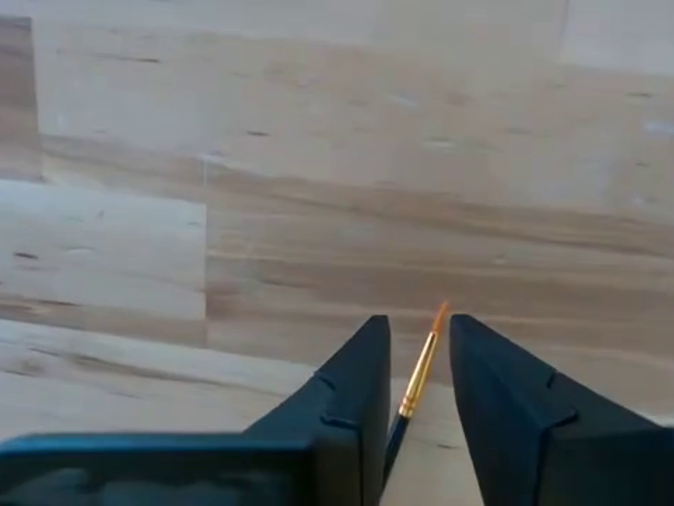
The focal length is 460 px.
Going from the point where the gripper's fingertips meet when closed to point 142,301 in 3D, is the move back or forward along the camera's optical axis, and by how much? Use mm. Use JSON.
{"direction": "forward", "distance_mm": 33}

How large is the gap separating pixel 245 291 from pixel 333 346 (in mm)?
30

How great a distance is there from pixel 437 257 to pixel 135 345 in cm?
9.5

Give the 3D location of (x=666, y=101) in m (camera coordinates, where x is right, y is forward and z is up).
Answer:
(0.077, 0.099, 0.036)

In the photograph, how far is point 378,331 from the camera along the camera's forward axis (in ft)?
0.30

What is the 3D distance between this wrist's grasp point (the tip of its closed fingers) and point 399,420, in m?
0.04

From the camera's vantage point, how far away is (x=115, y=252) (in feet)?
0.46

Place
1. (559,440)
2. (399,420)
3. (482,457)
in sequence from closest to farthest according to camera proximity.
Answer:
(559,440) → (482,457) → (399,420)

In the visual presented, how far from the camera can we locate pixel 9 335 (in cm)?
15.4

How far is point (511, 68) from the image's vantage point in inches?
4.11

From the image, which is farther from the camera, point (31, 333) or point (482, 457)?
point (31, 333)

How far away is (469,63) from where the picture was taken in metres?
0.11

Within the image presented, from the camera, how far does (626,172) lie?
104mm

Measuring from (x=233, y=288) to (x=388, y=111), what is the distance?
0.07m

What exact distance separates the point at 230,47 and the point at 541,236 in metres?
0.09

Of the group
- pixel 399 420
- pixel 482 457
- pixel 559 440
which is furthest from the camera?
pixel 399 420

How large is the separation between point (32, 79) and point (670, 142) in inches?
6.54

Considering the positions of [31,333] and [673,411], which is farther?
[31,333]

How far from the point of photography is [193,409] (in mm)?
146

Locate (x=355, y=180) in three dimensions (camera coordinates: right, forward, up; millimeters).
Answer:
(5, 119, 19)

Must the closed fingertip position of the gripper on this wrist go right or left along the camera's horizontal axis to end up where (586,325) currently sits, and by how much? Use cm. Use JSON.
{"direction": "right", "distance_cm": 4.4}

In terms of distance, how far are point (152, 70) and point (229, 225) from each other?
4.5 centimetres

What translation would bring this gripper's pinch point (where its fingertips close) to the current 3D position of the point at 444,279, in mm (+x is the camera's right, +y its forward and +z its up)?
(7, 12, 11)

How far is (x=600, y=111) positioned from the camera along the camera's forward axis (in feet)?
0.34

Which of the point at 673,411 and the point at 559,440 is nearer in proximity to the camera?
the point at 559,440

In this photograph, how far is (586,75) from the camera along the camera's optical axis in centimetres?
10.1

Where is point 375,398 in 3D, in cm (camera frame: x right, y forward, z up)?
(0.6, 7.0, -2.2)
